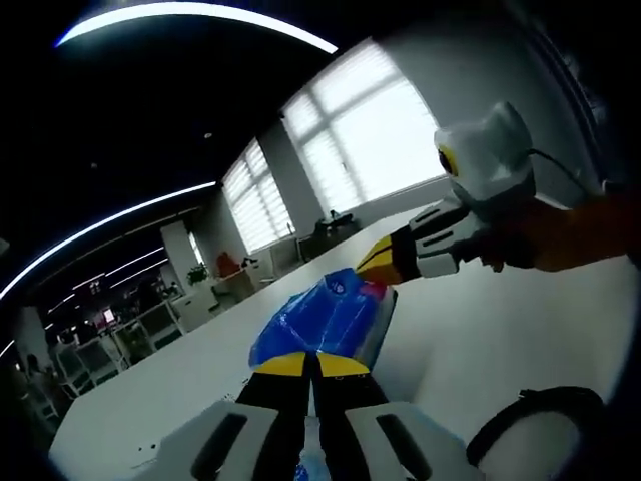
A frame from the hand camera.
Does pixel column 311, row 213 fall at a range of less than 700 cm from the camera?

Yes.

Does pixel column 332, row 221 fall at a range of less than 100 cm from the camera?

No.

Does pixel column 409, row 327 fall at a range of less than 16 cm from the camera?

No.

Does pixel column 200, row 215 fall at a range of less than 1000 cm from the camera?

Yes.

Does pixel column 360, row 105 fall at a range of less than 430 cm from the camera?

Yes.

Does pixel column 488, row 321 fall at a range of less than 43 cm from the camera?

Yes.

